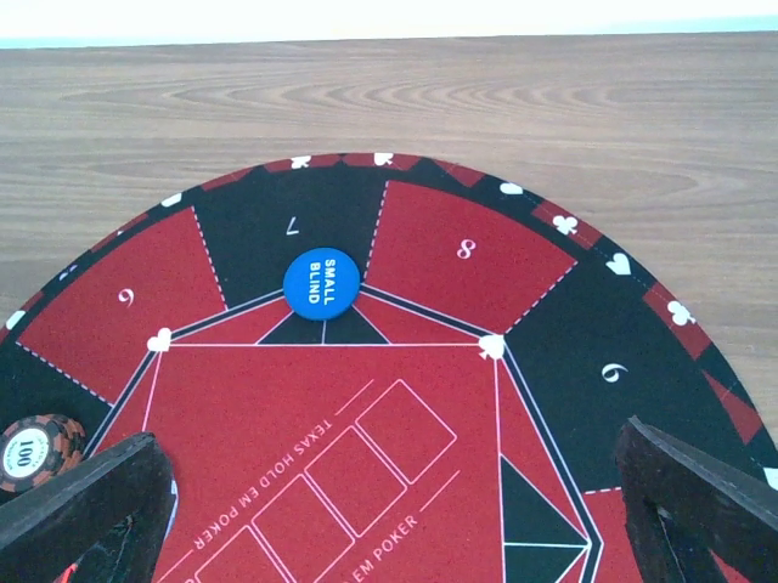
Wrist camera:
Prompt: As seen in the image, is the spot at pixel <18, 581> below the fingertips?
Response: yes

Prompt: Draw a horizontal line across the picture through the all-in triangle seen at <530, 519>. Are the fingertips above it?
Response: yes

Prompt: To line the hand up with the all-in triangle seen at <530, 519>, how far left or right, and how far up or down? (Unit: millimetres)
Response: 70 to the right, then 136 down

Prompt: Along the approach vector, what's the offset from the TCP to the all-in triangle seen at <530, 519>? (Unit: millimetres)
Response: 92

